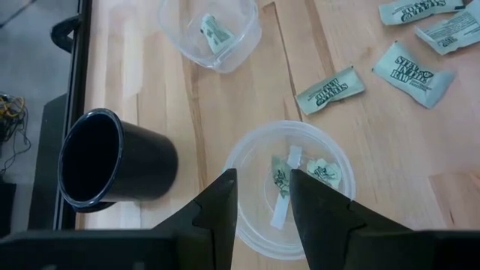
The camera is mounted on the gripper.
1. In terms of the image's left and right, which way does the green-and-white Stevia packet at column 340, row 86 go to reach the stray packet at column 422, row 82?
Right.
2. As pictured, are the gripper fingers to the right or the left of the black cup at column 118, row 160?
Right.
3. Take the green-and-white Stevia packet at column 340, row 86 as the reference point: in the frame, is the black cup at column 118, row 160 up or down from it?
Down.
